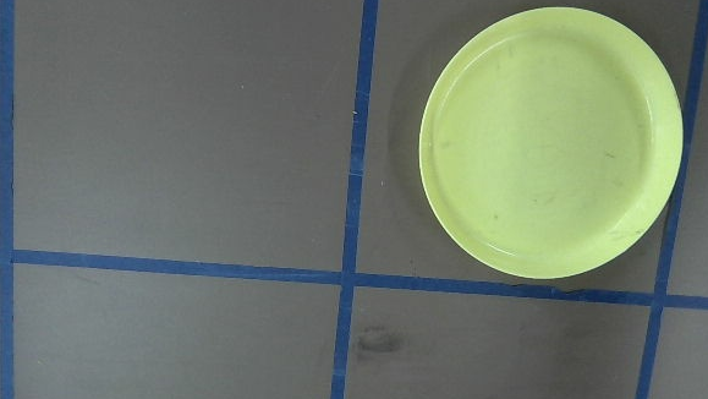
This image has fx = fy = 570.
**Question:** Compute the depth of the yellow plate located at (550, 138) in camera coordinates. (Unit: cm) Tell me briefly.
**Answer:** 39.9 cm or so.

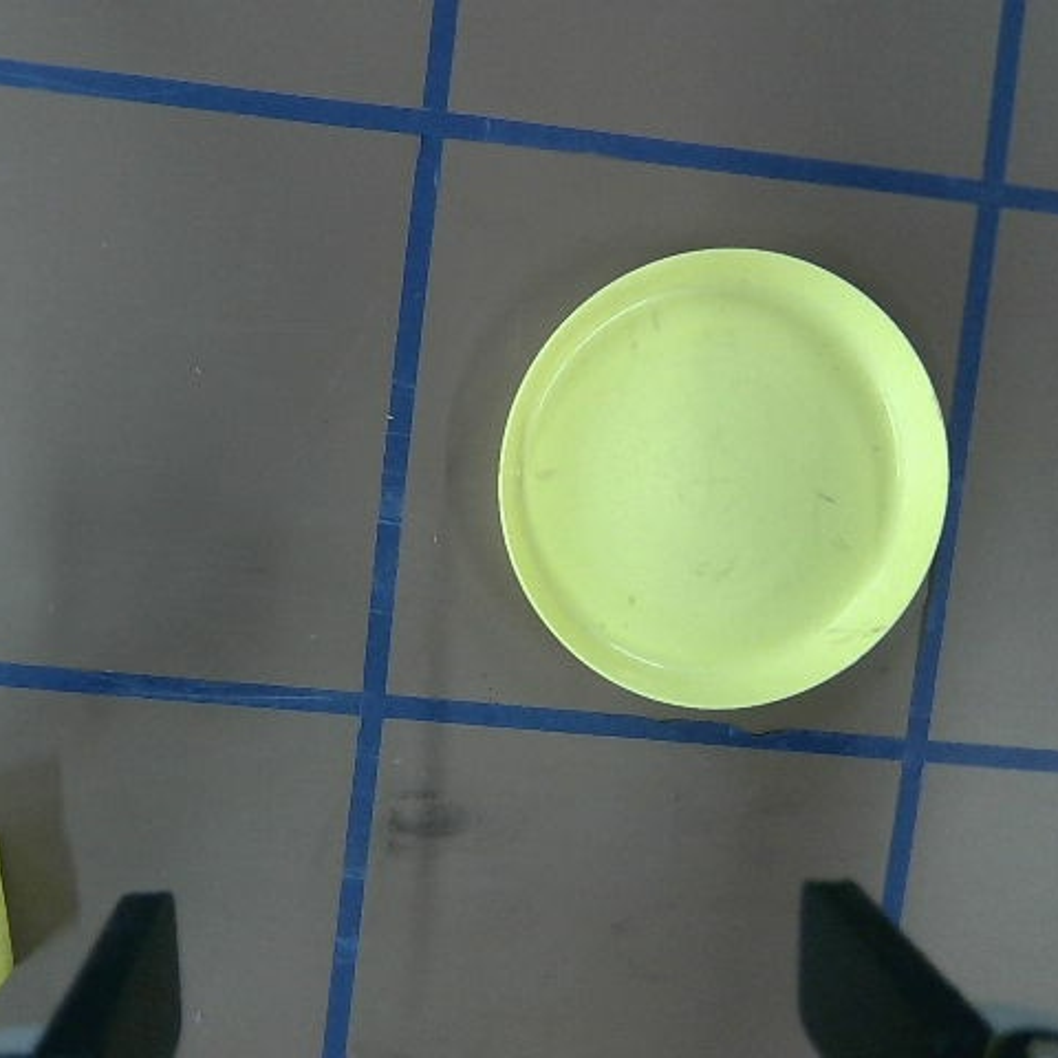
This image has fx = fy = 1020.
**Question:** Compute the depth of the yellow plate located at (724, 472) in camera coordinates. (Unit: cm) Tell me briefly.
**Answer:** 42.0 cm or so.

